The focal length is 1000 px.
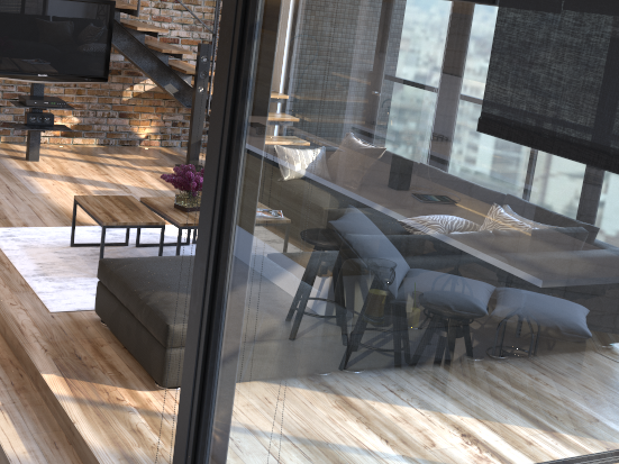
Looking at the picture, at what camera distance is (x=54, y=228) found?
6918mm

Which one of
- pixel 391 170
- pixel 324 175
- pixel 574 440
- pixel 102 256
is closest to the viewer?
pixel 574 440

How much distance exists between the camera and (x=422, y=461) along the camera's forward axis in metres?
2.34

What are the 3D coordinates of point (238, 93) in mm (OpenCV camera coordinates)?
(-220, -429, 3069)

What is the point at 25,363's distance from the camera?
15.9 ft

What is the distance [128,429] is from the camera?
420cm

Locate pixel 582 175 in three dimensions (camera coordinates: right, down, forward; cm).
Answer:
(51, -11, 189)

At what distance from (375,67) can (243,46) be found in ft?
2.30

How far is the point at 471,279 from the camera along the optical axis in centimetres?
217

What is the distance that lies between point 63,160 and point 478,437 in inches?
297

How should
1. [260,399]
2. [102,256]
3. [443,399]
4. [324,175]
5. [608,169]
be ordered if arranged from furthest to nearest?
[102,256] > [260,399] > [324,175] > [443,399] > [608,169]

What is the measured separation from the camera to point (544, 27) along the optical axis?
1824mm

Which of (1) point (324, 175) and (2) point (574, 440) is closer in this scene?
(2) point (574, 440)

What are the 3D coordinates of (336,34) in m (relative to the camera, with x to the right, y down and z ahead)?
(0.07, -0.52, 2.62)

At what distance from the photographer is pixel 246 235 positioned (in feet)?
10.1

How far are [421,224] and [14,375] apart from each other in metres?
3.07

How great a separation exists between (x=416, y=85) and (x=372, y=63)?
0.20 metres

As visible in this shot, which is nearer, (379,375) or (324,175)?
(379,375)

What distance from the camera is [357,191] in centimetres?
254

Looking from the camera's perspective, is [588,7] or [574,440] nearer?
[588,7]

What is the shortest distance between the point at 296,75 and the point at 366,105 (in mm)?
372

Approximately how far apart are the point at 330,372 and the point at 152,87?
7.89 m

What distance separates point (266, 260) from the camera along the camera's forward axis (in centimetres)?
297
